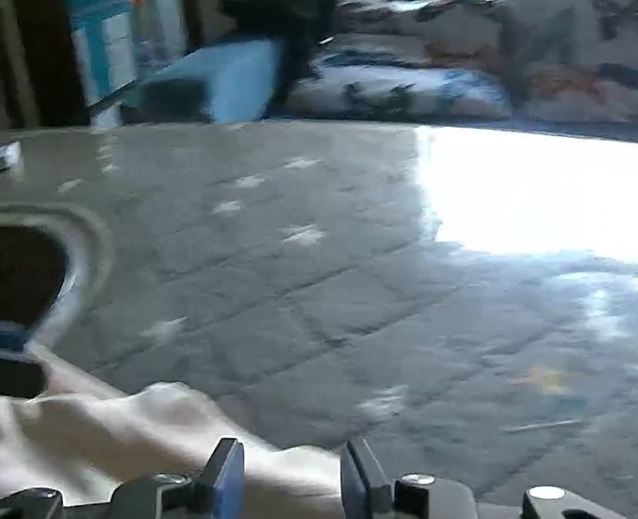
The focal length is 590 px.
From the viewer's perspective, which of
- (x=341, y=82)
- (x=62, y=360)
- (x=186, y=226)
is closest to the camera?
(x=62, y=360)

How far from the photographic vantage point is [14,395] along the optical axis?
0.671ft

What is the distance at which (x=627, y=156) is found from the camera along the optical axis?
1.500 ft

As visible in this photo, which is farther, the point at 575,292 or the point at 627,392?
the point at 575,292

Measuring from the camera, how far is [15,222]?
420 mm

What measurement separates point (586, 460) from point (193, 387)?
17.2cm

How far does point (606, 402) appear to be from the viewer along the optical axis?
0.772ft

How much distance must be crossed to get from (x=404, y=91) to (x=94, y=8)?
2041 millimetres

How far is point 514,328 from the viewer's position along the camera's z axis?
280 millimetres

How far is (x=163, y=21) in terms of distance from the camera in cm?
357.0

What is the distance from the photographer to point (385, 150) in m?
0.473

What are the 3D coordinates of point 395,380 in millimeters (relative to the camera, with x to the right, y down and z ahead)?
(33, 52, 254)

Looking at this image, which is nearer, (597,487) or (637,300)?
(597,487)

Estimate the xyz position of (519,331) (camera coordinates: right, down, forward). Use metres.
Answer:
(0.098, 0.034, 0.278)

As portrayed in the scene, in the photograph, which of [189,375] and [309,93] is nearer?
[189,375]

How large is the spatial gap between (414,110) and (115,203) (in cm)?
118.7

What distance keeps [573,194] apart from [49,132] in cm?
52.1

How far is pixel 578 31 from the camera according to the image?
4.956 feet

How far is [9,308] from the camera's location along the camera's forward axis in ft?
1.056

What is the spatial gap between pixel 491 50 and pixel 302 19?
550 millimetres

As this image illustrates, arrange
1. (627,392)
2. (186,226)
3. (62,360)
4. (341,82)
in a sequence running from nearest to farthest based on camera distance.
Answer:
1. (627,392)
2. (62,360)
3. (186,226)
4. (341,82)

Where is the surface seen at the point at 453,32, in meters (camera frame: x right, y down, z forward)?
(0.387, -0.656, 1.596)

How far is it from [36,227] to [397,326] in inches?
11.12
